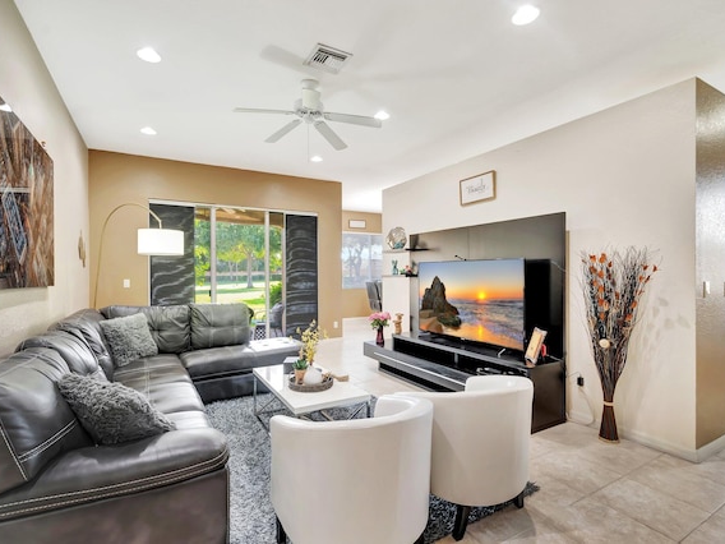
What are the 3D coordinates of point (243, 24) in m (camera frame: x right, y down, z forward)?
(-0.76, -1.58, 2.29)

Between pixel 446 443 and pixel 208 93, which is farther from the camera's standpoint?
pixel 208 93

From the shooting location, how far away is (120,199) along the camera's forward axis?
4.84 m

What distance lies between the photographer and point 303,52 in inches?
102

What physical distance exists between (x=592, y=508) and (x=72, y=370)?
2922 mm

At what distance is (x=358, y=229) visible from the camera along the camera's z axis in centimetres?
960

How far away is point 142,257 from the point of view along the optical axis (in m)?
4.99

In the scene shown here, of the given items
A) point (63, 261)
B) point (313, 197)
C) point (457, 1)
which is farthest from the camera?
point (313, 197)

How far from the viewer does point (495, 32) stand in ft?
7.80

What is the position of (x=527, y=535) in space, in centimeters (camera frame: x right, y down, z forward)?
(81, 130, 180)

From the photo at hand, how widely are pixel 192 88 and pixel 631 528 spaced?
13.8 ft

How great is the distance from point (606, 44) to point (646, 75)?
27.2 inches

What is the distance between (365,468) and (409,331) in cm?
395

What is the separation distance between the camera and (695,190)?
258 centimetres

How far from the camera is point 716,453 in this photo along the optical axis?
2.67 m

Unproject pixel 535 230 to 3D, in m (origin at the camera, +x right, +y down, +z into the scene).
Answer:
(1.67, -0.40, 3.54)

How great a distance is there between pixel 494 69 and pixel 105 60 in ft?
9.68

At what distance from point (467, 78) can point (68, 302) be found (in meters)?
4.11

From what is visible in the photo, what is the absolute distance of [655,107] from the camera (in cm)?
278

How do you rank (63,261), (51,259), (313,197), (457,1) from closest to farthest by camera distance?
1. (457,1)
2. (51,259)
3. (63,261)
4. (313,197)

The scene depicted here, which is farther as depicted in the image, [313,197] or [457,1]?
[313,197]

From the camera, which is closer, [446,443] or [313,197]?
[446,443]

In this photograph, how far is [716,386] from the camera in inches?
108
